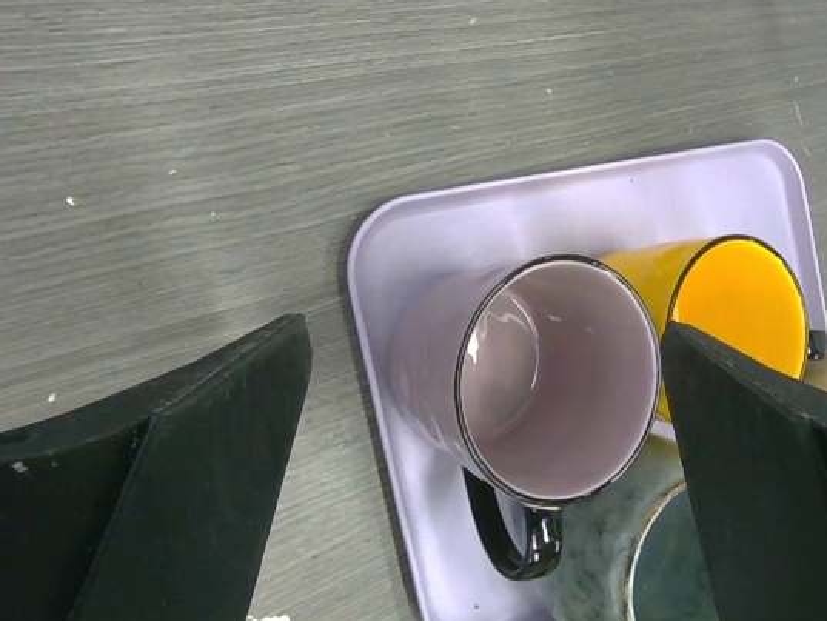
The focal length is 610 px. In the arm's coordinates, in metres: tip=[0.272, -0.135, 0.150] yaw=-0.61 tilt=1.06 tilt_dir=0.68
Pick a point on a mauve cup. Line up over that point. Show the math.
Mauve cup: at (525, 369)
Where the gripper would land: (350, 330)
Offset right in the picture ≈ 0.084 m
Offset up in the picture ≈ -0.018 m
Picture right, in the arm's axes = (cos(yaw), sin(yaw)) = (cos(-0.61), sin(-0.61)) = (0.820, -0.573)
Picture up, in the arm's axes = (-sin(yaw), cos(yaw)) = (0.573, 0.820)
Move = offset right × picture right + offset up × picture up = 0.084 × (0.820, -0.573) + (-0.018) × (0.573, 0.820) = (0.059, -0.063) m
New position = tip + move = (0.272, -0.135) + (0.059, -0.063) = (0.331, -0.198) m
Distance to move = √(0.059² + (-0.063)²) = 0.086 m
Lined up already (within 0.02 m)? 0.086 ≥ 0.02, so no
